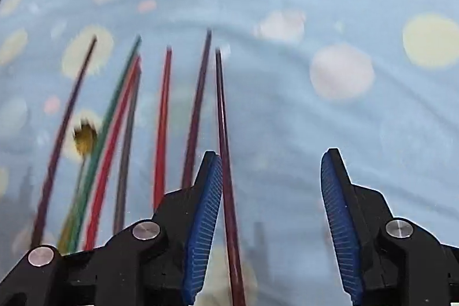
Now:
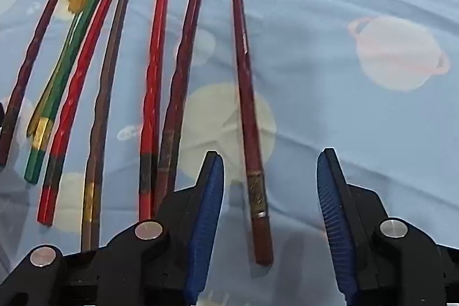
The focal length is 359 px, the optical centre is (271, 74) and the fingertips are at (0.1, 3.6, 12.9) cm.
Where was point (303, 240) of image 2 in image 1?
out of view
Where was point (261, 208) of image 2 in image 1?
out of view
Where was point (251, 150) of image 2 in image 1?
[237, 288]
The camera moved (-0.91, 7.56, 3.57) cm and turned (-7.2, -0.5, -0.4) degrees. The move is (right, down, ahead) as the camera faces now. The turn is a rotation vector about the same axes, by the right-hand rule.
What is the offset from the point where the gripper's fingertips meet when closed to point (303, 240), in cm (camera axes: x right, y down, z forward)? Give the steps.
Same point in image 1: out of view, so can't triangulate
Estimated depth ≈ 13.8 cm
Right of the camera ≈ 1.3 cm
Down from the camera ≈ 6.9 cm
Offset = (right, down, depth) - fingertips = (1.3, 6.9, 13.8) - (0.1, 3.6, 12.9) = (1.2, 3.3, 0.9) cm
Between the fingers? no
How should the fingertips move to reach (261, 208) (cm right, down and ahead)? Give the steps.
Same point in image 1: out of view, so can't triangulate
Estimated depth ≈ 14.6 cm
Right of the camera ≈ -0.4 cm
Down from the camera ≈ 5.8 cm
Offset = (right, down, depth) - fingertips = (-0.4, 5.8, 14.6) - (0.1, 3.6, 12.9) = (-0.5, 2.2, 1.7) cm
Between the fingers? no
